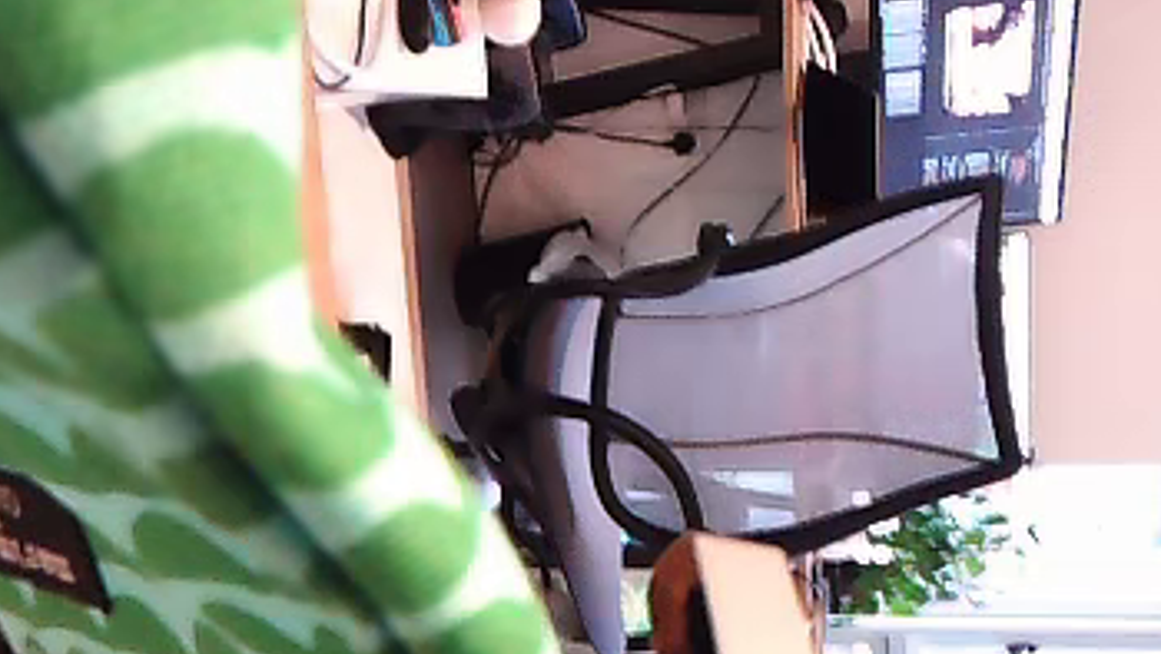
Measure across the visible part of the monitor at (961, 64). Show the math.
Actual span: about 36.4 cm
Edges: (880, 64), (1073, 64)
Apparent span = 1073 - 880 = 193 px
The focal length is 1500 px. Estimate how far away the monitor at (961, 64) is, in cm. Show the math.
Distance from the camera = focal length * actual span / apparent span = 1500 * 36.4 / 193 = 282.9 cm
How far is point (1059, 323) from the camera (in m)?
3.485
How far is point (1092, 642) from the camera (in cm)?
398.0
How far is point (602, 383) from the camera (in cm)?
216.1
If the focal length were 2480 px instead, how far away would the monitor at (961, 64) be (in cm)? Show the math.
Distance from the camera = focal length * actual span / apparent span = 2480 * 36.4 / 193 = 467.7 cm
